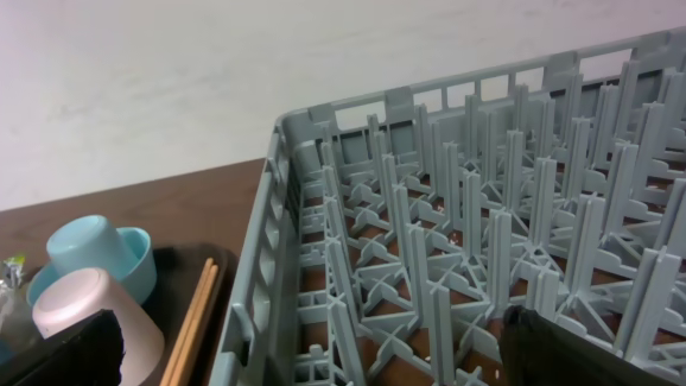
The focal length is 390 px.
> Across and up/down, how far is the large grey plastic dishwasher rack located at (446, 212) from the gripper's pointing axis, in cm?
13.9 centimeters right, 9.3 centimeters down
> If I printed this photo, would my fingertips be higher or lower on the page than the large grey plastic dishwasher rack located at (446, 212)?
lower
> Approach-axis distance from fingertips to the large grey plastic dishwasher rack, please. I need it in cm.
26.8 centimeters
